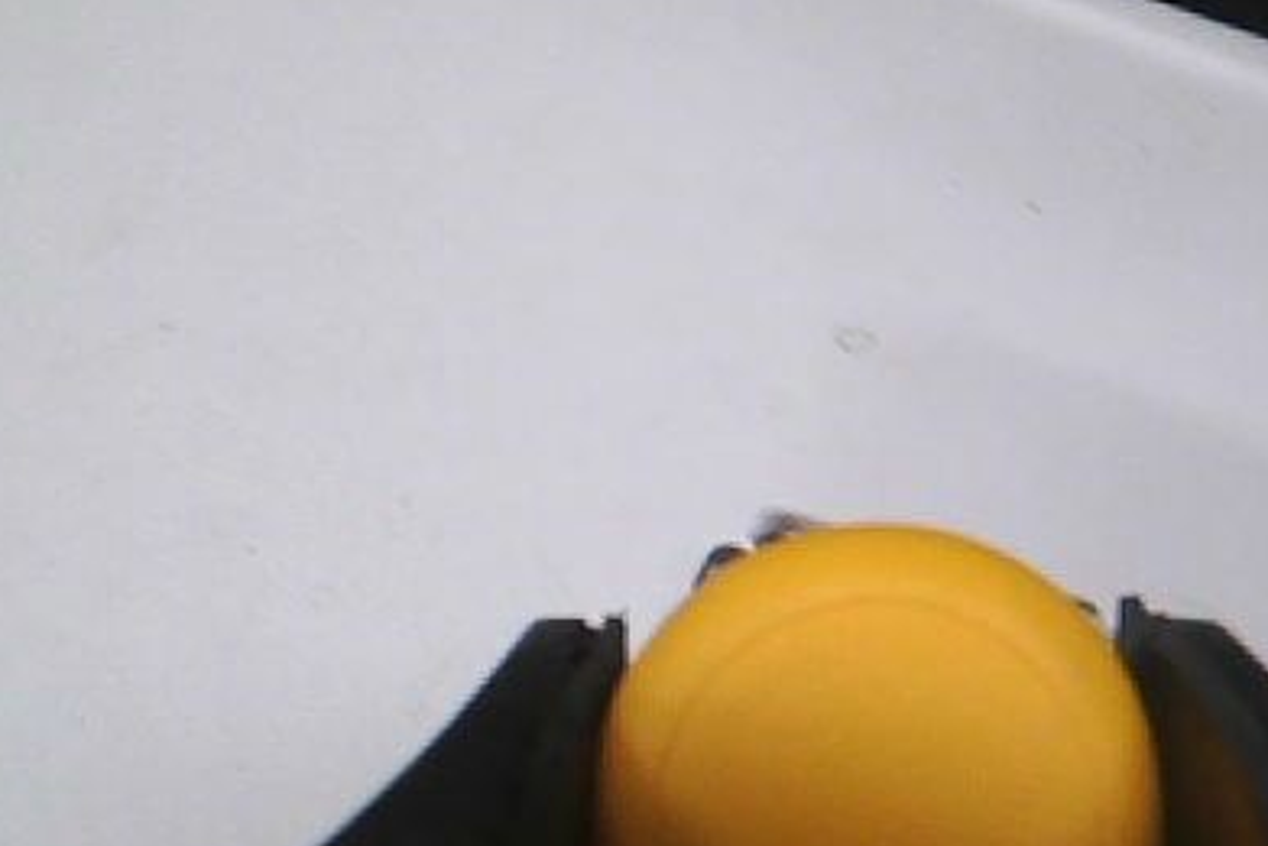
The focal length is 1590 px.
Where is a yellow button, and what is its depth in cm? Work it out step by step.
Location: (883, 811)
Opposite edges: (598, 836), (1156, 836)
Apparent span = 1156 − 598 = 558 px
Real span ≈ 3.7 cm
Depth = focal length × real span / apparent span = 1590 × 3.7 / 558 = 10.5 cm
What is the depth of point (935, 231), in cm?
37.4
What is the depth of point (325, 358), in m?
0.347
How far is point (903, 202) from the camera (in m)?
0.376
